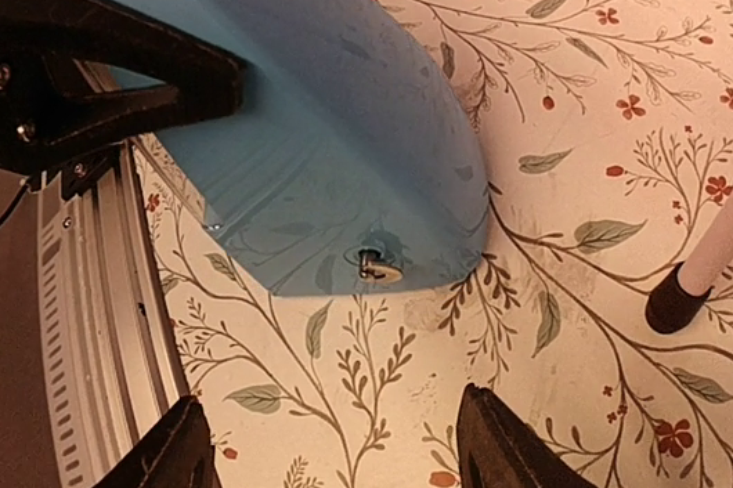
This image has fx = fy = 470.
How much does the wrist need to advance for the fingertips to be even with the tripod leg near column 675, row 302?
approximately 3 cm
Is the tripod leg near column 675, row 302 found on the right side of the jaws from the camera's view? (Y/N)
Y
